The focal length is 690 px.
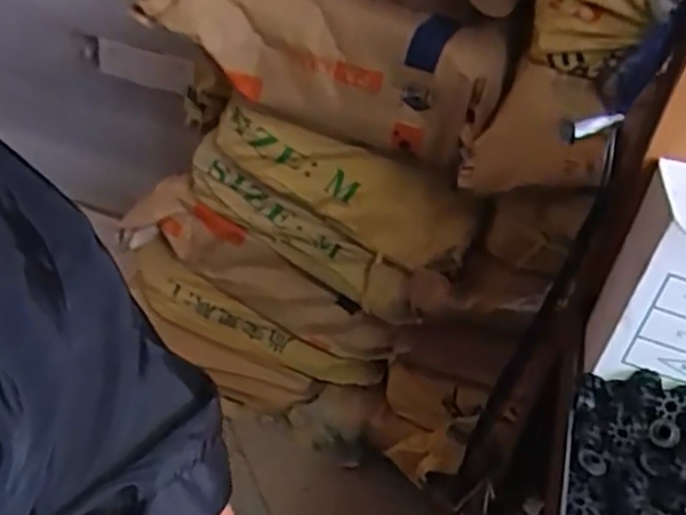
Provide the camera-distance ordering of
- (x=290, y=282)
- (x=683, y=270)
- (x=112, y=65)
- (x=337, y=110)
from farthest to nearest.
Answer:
(x=112, y=65) → (x=290, y=282) → (x=337, y=110) → (x=683, y=270)

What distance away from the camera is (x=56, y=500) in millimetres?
273

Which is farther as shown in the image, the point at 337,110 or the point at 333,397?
the point at 333,397

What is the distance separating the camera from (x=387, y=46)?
3.126 ft

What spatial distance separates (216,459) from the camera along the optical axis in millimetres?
315

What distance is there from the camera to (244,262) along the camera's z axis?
4.325 ft

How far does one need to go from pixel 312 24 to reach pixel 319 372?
2.293 ft

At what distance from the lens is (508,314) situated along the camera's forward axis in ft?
3.56

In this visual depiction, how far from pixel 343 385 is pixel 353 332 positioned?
0.14 meters

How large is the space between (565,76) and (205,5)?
0.53 m

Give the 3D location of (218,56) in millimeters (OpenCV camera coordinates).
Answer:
(-184, -297, 1029)

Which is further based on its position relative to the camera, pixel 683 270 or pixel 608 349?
pixel 608 349

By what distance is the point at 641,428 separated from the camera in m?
0.47

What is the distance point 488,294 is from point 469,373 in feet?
0.68

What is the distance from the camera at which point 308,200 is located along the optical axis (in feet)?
3.77

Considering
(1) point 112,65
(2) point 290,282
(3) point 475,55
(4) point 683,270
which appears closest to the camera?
(4) point 683,270

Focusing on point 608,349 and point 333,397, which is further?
point 333,397

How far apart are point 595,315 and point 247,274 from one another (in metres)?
0.83

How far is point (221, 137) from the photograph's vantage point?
117.3 cm

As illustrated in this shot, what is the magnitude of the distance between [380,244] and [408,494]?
0.55 m

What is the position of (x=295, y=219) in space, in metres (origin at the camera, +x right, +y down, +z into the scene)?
(-0.082, -0.066, 1.202)

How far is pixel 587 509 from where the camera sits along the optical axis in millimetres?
429

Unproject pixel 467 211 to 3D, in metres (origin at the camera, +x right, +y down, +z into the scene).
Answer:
(0.193, -0.072, 1.087)
